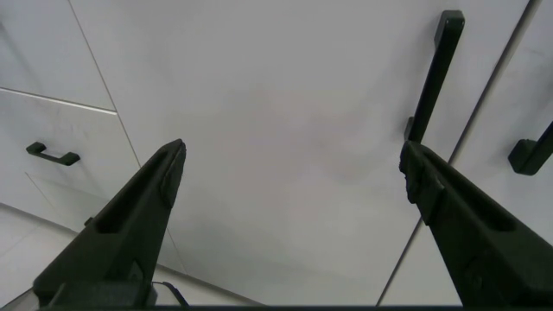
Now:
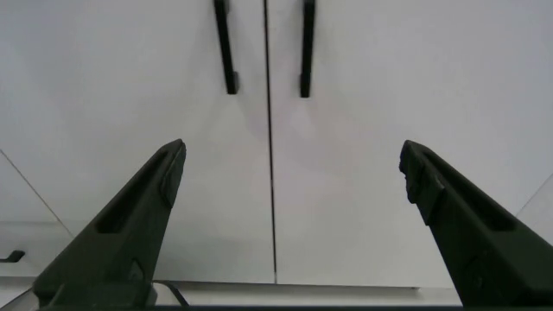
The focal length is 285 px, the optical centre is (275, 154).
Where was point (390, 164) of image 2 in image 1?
out of view
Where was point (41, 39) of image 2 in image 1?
[201, 49]
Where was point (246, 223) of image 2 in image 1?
[353, 274]
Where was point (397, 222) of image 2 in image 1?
out of view
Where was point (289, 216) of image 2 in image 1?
[410, 283]
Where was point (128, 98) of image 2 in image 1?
[273, 124]
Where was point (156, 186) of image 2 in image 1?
on the gripper
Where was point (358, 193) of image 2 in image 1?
hidden
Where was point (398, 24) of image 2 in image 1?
out of view
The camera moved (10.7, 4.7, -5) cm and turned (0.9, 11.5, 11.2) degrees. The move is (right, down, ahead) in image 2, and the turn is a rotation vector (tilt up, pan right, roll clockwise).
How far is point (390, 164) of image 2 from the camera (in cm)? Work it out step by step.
Same point in image 1: out of view, so can't triangulate
Depth by eye ≈ 36.8 cm
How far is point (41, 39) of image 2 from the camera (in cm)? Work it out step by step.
Same point in image 1: (201, 49)
Lens distortion: small
Corrected for the turn = (201, 49) rotated by (-0.9, -11.5, -11.2) degrees = (116, 69)
Parallax in x = 116 - 41 = 75 px
Pixels from centre = 116 - 275 = -159 px
Depth = (focal length × move right - pixels from centre × move ahead) / parallax = (285 × 10.7 - (-159) × (-5)) / 75 = (3049.5 - 795) / 75 = 2254.5 / 75 = 30.1 cm
